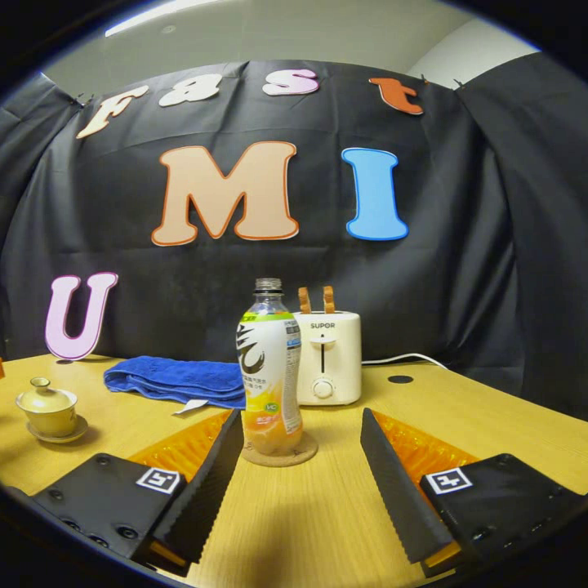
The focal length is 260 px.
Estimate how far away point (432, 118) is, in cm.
67.1
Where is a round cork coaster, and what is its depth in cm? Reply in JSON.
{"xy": [281, 460], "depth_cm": 23.9}
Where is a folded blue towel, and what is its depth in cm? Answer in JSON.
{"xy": [175, 379], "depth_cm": 43.6}
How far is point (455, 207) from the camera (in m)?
0.67
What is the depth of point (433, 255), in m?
0.68
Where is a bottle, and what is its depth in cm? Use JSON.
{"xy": [269, 369], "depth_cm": 24.1}
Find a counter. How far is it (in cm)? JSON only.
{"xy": [504, 433], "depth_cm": 24.3}
